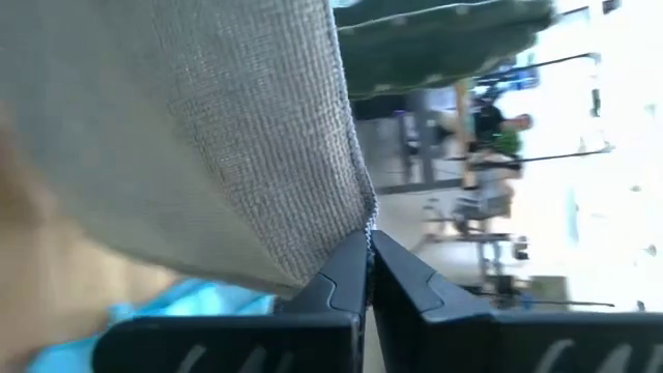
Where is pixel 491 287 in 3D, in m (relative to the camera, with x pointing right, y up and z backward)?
(1.629, -1.045, -3.498)

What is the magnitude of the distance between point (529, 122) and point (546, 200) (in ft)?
2.562

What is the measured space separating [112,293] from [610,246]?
159.83 inches

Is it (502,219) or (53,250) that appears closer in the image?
(53,250)

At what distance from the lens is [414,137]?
3295 mm

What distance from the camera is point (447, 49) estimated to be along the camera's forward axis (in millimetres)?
256

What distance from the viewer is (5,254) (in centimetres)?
24.0

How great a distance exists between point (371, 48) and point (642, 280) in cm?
412.0

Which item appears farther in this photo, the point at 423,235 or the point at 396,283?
the point at 423,235

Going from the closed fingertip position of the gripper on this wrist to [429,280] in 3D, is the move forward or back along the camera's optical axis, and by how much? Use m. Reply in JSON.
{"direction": "back", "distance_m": 0.038}

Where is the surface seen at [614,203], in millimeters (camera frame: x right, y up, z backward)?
(2612, -149, -3113)

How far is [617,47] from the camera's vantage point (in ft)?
9.621

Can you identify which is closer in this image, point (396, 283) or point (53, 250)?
point (396, 283)

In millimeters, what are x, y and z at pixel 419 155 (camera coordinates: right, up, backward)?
(822, 315, -3330)

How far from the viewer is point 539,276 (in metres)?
3.419

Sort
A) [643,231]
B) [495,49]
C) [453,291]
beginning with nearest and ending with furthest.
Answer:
[453,291] < [495,49] < [643,231]

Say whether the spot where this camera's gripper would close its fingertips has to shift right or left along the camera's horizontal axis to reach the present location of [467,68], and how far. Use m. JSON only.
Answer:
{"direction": "right", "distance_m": 0.093}

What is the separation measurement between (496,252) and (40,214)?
3.733 metres

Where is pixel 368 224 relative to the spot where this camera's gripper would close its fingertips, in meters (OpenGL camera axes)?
(0.001, 0.006, -0.008)

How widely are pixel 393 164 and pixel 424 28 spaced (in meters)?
3.209

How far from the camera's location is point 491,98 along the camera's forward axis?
3.302 meters

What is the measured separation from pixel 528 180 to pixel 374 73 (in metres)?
3.539

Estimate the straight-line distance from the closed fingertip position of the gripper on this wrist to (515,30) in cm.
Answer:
22.6

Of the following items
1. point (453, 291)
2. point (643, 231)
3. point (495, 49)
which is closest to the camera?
point (453, 291)

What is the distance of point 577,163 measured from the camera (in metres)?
3.152

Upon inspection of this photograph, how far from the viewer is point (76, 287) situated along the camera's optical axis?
276mm

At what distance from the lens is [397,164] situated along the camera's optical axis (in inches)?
133.98
